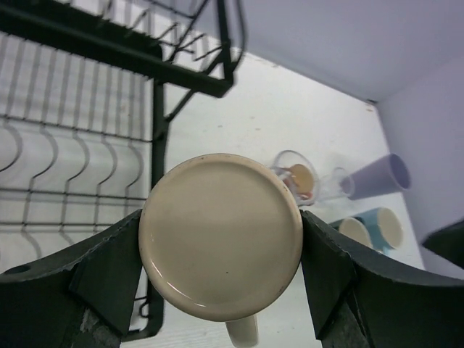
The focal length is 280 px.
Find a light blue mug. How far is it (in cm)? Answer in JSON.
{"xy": [386, 227], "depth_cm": 53.9}
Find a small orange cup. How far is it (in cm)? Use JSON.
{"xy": [293, 175], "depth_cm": 52.1}
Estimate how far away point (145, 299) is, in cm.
35.5
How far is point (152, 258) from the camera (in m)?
0.119
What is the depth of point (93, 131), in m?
0.386
